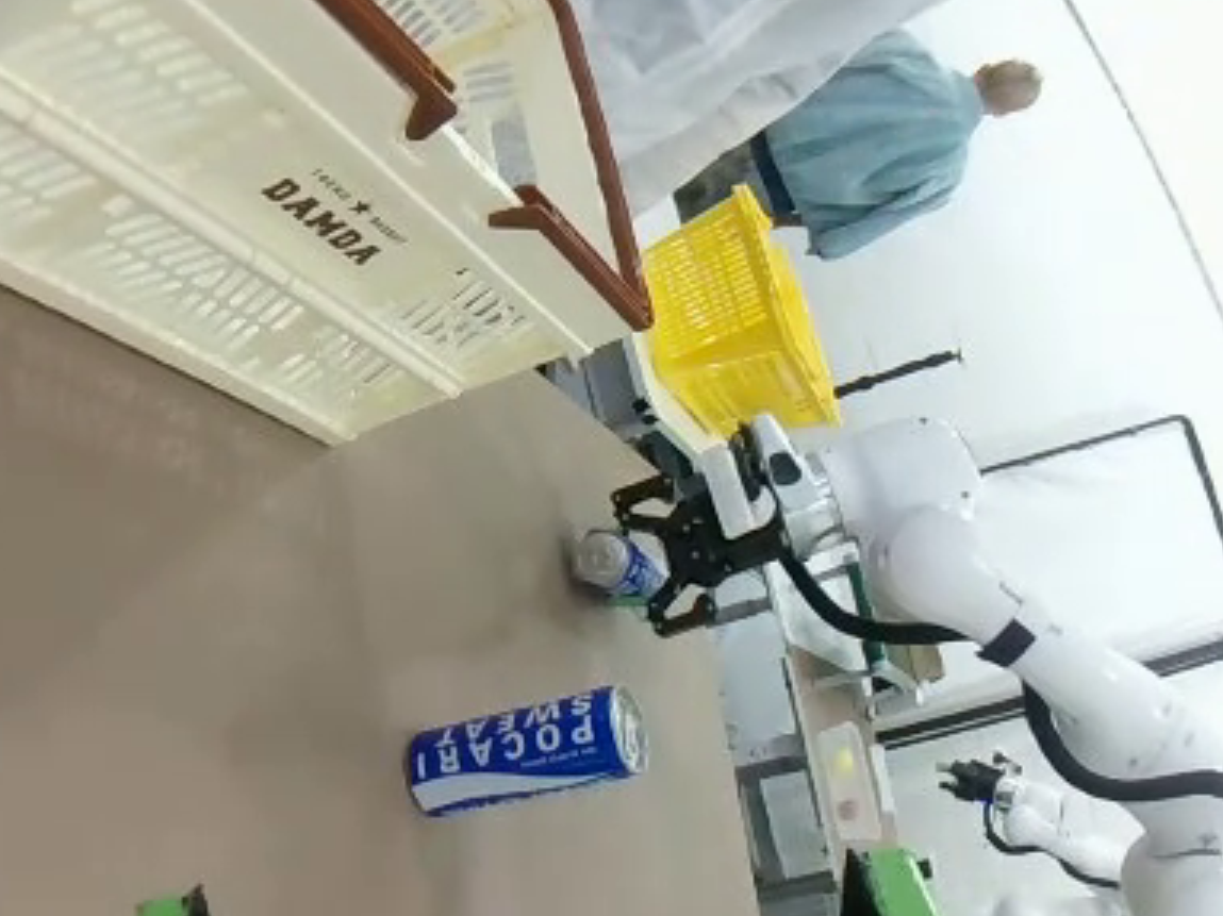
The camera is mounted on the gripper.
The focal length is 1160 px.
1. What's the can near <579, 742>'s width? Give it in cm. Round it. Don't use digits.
Five centimetres.
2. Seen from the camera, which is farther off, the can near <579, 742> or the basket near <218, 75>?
The can.
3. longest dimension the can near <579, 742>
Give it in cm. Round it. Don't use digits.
Fourteen centimetres.
